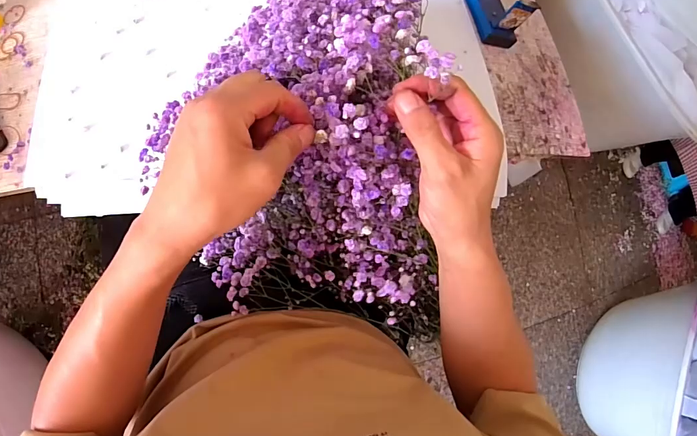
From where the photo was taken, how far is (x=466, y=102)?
271 millimetres

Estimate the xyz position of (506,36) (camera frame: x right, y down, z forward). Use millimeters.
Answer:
(282, -307, 609)

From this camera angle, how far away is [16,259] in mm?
875

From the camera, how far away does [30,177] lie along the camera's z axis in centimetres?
39.3

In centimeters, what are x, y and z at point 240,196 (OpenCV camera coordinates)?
(-6.3, -1.3, 23.2)

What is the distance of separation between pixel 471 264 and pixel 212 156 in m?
0.208

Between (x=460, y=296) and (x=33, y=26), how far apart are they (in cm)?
67.5

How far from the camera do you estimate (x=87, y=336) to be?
23.0 centimetres

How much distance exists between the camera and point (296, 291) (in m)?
0.397

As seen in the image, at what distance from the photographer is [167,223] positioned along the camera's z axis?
22.5 cm

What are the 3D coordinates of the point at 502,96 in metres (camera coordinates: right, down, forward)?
(0.258, -0.199, 0.612)

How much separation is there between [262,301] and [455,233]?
0.196 metres

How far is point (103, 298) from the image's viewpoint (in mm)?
227

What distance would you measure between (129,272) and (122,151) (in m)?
0.265

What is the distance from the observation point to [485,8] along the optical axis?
1.983 ft

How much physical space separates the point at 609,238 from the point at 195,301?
1.829 meters

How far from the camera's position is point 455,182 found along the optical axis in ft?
0.886
